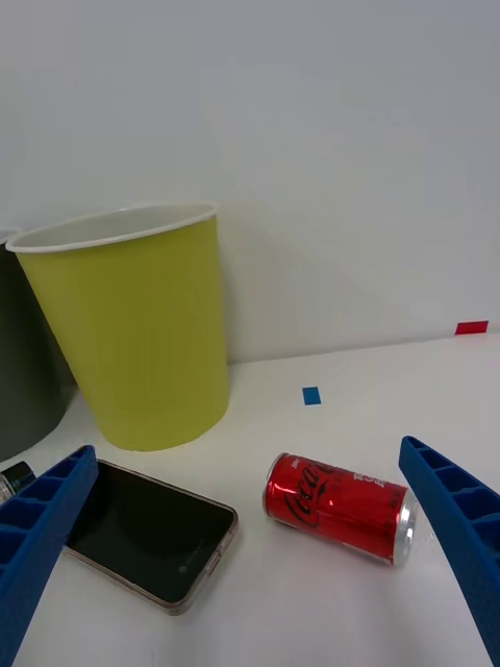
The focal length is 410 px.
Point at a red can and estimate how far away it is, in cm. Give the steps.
Position in the image: (340, 508)
Edges: (267, 482), (412, 530)
Size in pixels = √((412 - 267)² + (530 - 482)²) = 153 px
Actual size ≈ 10.7 cm
Distance = focal length · actual size / size in pixels = 410 · 10.7 / 153 = 28.7 cm
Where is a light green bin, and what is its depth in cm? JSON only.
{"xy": [135, 334], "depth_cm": 37.4}
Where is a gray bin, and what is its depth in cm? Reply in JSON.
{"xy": [27, 364], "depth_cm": 45.1}
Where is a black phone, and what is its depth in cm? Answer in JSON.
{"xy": [147, 533], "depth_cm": 29.5}
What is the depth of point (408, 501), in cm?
27.8
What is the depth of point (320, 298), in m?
0.552
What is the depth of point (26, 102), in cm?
44.9
